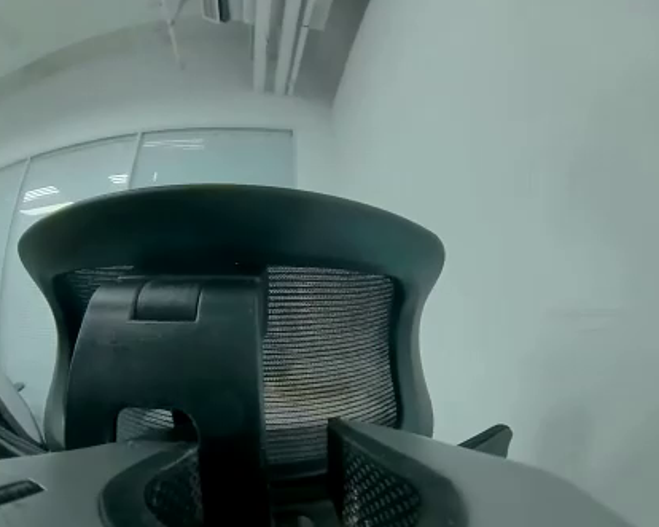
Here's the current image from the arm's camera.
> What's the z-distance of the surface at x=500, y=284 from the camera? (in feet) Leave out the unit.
1.6
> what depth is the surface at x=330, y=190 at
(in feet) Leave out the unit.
5.1
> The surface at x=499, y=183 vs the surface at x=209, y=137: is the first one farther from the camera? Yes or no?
no
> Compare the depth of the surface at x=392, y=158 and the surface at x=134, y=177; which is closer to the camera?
surface at x=392, y=158
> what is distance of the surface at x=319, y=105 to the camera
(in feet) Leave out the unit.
5.6
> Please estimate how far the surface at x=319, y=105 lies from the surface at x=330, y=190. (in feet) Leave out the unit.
2.4
